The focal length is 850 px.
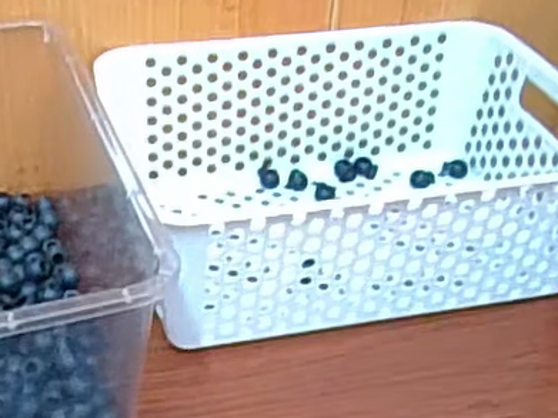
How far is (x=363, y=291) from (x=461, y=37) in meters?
0.241

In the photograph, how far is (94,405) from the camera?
0.430m

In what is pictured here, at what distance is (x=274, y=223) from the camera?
0.457 meters

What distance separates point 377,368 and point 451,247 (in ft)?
0.280

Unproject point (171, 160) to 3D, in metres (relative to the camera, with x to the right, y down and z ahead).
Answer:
(-0.081, -0.037, 0.637)

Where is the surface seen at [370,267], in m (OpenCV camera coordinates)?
(0.053, 0.034, 0.507)

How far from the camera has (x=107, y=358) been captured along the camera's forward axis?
45.2 centimetres

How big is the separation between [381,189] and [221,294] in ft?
0.740

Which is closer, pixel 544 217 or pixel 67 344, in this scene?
pixel 67 344

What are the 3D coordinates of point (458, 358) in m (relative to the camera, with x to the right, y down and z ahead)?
(0.110, 0.092, 0.538)

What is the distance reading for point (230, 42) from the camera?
0.606m

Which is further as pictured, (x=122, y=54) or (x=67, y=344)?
(x=122, y=54)

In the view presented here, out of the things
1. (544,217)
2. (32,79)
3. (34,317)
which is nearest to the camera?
(34,317)

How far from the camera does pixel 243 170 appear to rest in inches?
25.85

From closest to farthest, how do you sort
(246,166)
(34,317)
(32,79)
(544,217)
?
1. (34,317)
2. (544,217)
3. (32,79)
4. (246,166)

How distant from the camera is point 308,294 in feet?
1.676

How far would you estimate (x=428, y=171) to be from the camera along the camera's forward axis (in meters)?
0.668

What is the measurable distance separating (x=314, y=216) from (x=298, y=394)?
0.109 meters

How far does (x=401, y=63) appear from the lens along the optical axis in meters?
0.656

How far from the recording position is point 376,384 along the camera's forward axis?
1.677 ft

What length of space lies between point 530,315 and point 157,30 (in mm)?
316

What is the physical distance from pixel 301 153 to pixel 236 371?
21.8cm
